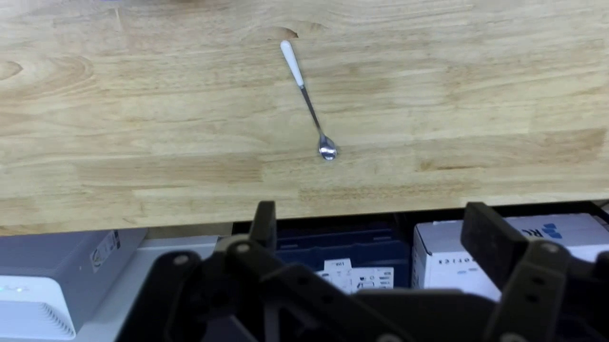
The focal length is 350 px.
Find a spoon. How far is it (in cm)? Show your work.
Pixel: (307, 100)
Edges: (283, 40), (331, 160)
Apparent span = sqrt((331 - 283)**2 + (160 - 40)**2) = 129 px
Actual span ~ 17.6 cm
Distance from the camera = focal length * actual span / apparent span = 350 * 17.6 / 129 = 47.8 cm
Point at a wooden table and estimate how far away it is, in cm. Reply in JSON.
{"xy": [143, 119], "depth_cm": 49.7}
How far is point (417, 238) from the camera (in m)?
0.85
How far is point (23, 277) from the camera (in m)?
0.89
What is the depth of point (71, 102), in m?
0.49
